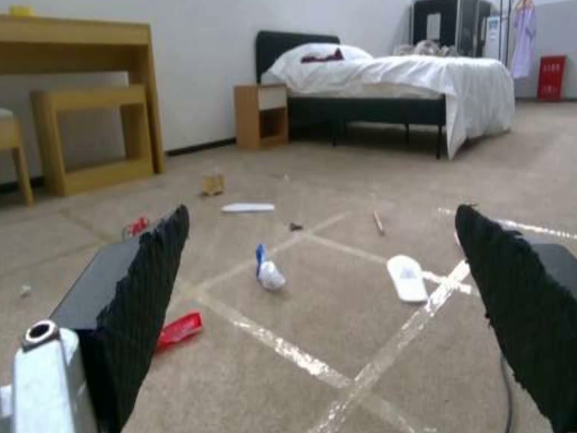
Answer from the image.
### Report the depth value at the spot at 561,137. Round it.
3.13 m

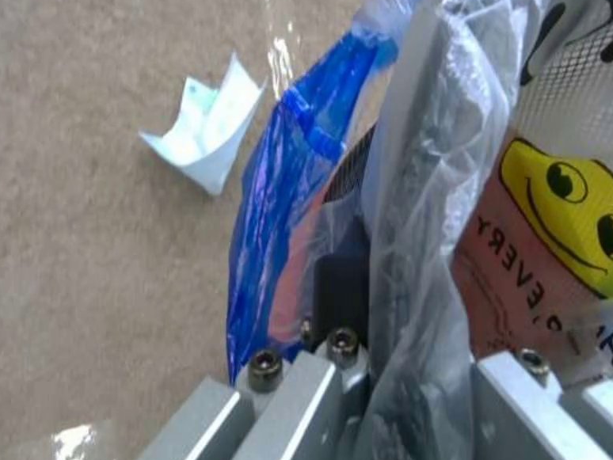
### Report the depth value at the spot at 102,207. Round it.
0.36 m

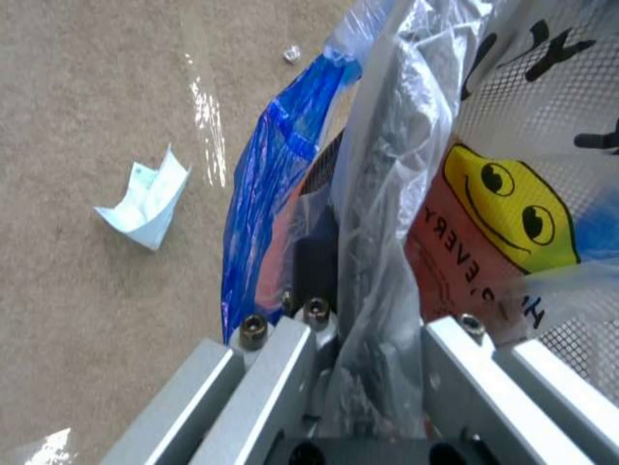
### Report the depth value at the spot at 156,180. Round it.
0.41 m

